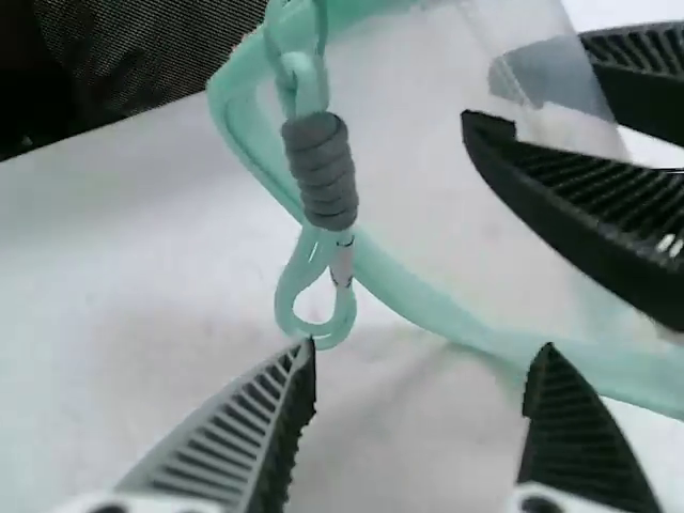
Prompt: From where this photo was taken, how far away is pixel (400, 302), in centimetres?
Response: About 24.7 cm.

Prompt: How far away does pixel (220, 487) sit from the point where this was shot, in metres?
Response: Close to 0.077 m.

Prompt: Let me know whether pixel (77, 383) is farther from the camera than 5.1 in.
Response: Yes.

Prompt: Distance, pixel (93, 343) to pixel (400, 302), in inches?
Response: I get 6.5 in.

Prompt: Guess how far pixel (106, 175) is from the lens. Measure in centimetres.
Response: Approximately 31.6 cm.

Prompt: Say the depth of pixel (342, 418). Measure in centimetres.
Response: 23.6 cm, roughly.

